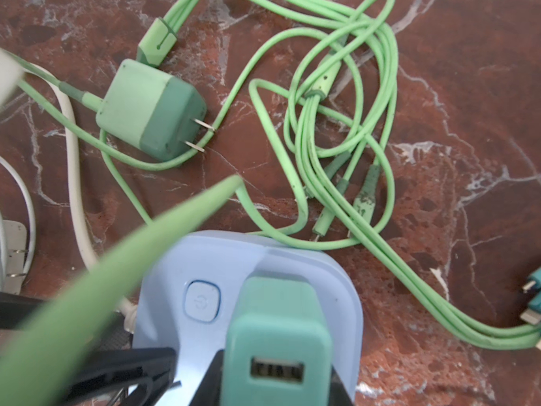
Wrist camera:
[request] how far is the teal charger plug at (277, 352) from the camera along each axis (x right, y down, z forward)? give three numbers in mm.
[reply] 3, 32, 65
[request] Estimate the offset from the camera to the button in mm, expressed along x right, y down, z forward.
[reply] -27, 35, 114
